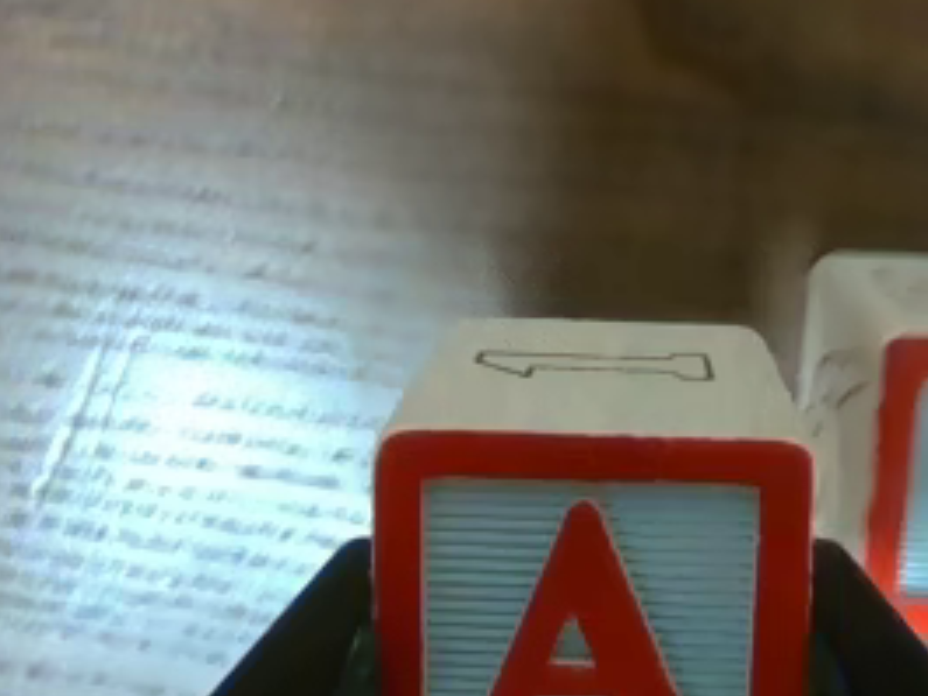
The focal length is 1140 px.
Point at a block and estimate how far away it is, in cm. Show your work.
Location: (590, 456)
Edge pixels: (375, 572), (806, 576)
Apparent size = √((806 − 375)² + (576 − 572)²) = 431 px
Physical size ≈ 3.0 cm
Distance from the camera = focal length × physical size / apparent size = 1140 × 3.0 / 431 = 7.9 cm
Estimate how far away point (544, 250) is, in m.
0.129
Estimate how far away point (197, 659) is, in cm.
13.8
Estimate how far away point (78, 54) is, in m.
0.125
